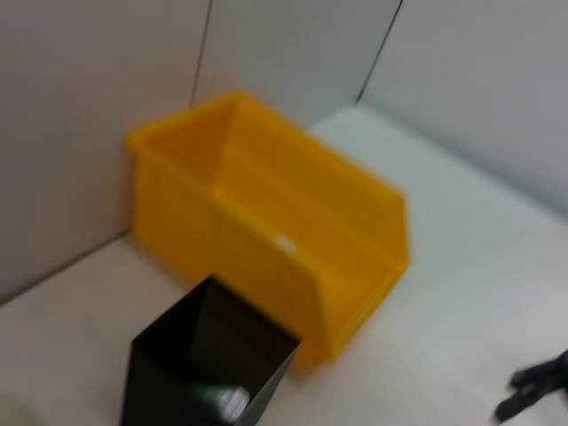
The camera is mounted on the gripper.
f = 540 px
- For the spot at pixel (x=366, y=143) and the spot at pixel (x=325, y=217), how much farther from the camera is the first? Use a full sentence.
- The difference in camera distance, the spot at pixel (x=366, y=143) minus the spot at pixel (x=325, y=217), is 237 millimetres.
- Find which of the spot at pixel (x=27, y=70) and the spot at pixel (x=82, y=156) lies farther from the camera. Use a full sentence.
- Comparing how far the spot at pixel (x=27, y=70) and the spot at pixel (x=82, y=156) are from the camera, the farther is the spot at pixel (x=82, y=156).
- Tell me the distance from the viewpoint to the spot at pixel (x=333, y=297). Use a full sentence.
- In camera coordinates, the spot at pixel (x=333, y=297) has a depth of 498 millimetres.
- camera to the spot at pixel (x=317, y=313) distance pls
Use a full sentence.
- From where the picture was taken, the spot at pixel (x=317, y=313) is about 379 millimetres away.
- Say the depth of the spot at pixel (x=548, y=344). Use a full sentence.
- The depth at the spot at pixel (x=548, y=344) is 541 millimetres.
